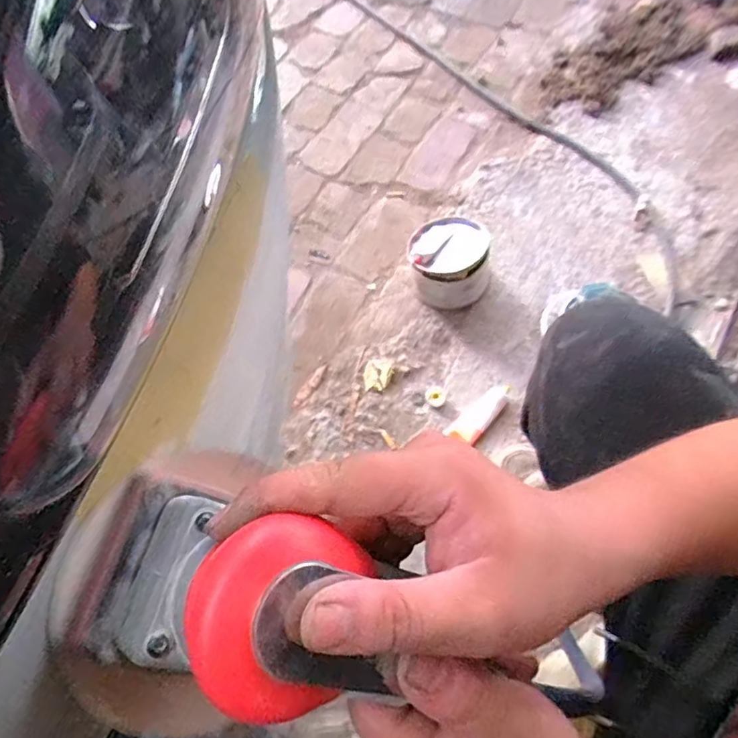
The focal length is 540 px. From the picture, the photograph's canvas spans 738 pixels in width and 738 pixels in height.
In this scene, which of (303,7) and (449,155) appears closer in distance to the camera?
(449,155)

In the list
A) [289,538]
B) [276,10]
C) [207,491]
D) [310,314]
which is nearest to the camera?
[289,538]

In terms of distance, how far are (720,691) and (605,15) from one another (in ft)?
5.31

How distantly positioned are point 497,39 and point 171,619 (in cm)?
164.4

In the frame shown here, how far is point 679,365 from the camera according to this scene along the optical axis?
1.401 ft

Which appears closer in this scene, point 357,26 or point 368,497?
point 368,497

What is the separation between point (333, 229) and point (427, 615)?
108.2 centimetres

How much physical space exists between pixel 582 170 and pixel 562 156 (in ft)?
0.19

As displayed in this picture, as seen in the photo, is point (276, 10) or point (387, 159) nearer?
point (387, 159)

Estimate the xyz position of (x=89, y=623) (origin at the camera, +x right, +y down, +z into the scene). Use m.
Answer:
(-0.105, 0.095, 0.203)

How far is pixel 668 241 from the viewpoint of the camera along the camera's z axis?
3.596 feet

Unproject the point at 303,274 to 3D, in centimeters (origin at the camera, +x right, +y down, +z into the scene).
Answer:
(-13.6, -19.8, 113.0)

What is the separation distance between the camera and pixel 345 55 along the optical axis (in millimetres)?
1438

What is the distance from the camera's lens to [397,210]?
3.967 feet

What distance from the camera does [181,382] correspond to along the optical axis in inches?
9.79

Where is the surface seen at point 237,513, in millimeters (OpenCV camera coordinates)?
(-46, 51, 190)

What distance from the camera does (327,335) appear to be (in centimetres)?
107.6

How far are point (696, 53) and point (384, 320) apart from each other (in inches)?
42.84

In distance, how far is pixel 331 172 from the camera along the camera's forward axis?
1254mm

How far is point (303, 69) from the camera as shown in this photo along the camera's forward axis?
140.6cm

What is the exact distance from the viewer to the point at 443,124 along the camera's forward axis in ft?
4.30

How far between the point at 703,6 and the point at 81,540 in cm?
182.9

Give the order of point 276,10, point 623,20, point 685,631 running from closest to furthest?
1. point 685,631
2. point 623,20
3. point 276,10
